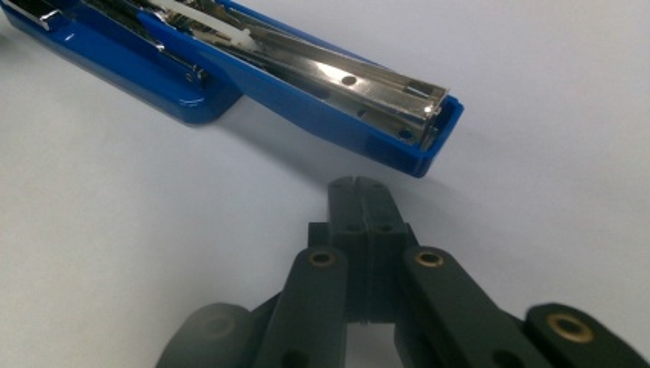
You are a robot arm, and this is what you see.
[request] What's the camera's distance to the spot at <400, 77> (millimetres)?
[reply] 92mm.
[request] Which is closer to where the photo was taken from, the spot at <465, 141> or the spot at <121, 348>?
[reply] The spot at <121, 348>.
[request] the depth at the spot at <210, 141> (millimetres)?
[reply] 129mm.
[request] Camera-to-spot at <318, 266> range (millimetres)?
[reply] 66mm.
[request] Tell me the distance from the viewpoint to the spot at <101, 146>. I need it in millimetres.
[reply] 127mm.
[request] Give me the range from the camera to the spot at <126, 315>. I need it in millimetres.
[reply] 98mm.
